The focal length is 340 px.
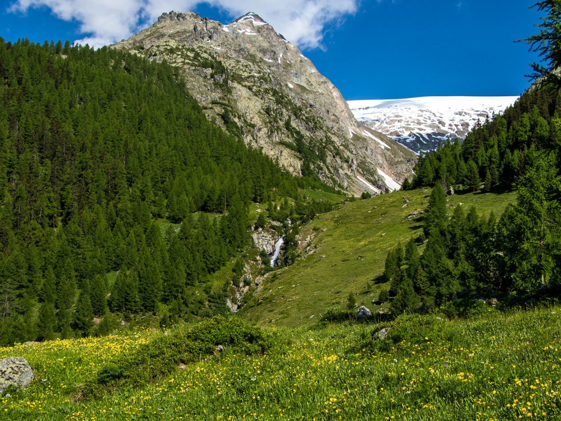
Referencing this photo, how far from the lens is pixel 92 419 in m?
8.16

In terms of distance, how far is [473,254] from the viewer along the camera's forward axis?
120 feet

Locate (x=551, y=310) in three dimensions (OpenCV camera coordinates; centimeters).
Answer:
(966, 354, 1208)

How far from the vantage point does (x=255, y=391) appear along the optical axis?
8.37 m

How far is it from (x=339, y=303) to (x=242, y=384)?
44590 millimetres

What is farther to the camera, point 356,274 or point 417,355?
point 356,274

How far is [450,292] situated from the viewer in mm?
44422

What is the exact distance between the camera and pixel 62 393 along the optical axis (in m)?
10.5

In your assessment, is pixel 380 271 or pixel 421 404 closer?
pixel 421 404

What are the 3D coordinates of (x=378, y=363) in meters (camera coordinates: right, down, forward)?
(2.58, 4.02, 8.99)

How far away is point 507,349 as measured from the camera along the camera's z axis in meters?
8.36

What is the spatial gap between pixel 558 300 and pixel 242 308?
6702 cm

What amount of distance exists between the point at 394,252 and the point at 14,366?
58.0 metres

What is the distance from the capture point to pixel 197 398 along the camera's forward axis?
339 inches

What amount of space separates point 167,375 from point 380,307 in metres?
40.6

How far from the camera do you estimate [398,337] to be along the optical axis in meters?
10.7

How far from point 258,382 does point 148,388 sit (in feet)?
11.2

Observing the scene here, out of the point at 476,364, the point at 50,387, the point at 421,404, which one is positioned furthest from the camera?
the point at 50,387

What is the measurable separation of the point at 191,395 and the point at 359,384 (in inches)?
170

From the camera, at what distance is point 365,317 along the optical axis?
737 inches

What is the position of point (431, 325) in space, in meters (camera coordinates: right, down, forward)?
(4.84, 3.66, 10.88)

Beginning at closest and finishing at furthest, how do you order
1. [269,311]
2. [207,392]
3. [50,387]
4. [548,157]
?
[207,392] < [50,387] < [548,157] < [269,311]

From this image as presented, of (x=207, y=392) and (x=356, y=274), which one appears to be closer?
(x=207, y=392)
